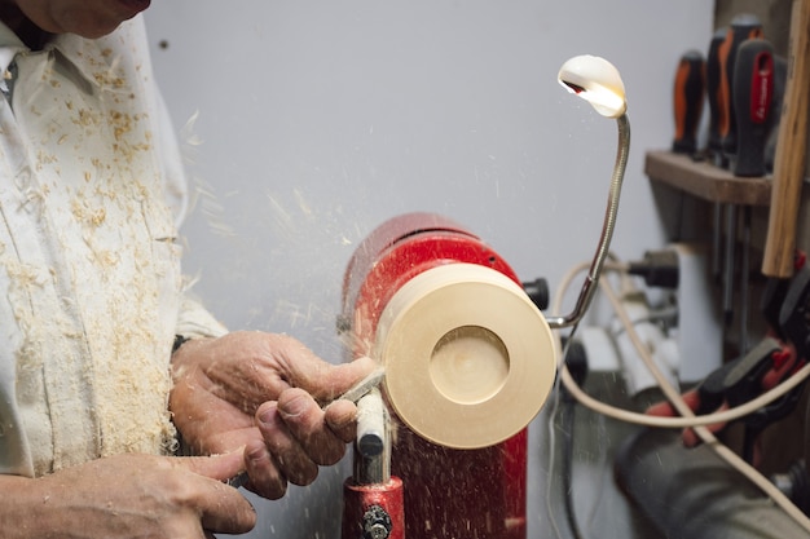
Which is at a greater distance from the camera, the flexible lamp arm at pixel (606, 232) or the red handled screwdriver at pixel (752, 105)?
the red handled screwdriver
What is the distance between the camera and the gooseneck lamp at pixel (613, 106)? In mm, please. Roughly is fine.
approx. 912 millimeters
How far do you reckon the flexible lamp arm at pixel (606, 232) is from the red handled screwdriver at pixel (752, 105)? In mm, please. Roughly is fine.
approx. 343 millimeters
